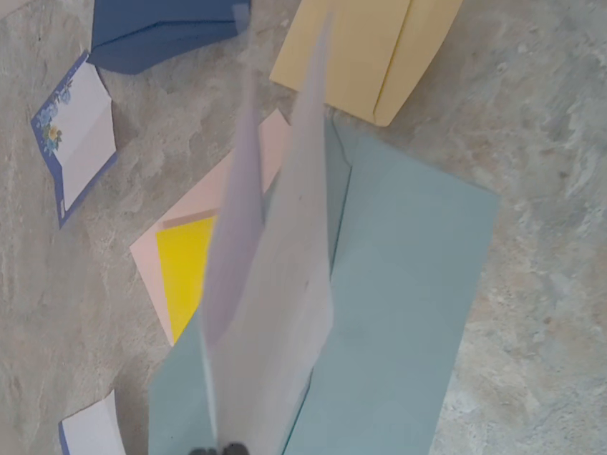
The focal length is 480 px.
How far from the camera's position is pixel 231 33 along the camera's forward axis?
18.44 inches

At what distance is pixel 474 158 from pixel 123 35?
0.395 meters

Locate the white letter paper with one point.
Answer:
[281,278]

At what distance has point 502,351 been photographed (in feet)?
1.270

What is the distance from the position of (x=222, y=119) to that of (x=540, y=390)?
0.334 m

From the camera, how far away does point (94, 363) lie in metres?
0.541

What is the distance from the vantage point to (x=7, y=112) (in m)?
0.609

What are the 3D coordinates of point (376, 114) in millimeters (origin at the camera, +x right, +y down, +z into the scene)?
(57, -90, 418)

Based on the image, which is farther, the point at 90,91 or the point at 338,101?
the point at 90,91

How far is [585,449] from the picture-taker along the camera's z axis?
0.370 m

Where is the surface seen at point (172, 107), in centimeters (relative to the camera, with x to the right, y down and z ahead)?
(-14.6, -12.2, 50.1)

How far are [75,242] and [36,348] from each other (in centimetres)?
14.4

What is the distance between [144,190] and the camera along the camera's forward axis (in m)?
0.516

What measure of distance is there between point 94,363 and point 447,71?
0.467 m

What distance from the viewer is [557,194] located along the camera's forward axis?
374 mm

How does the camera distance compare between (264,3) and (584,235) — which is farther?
(264,3)

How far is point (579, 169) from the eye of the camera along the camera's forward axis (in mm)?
369

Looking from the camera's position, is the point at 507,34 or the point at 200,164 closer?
the point at 507,34
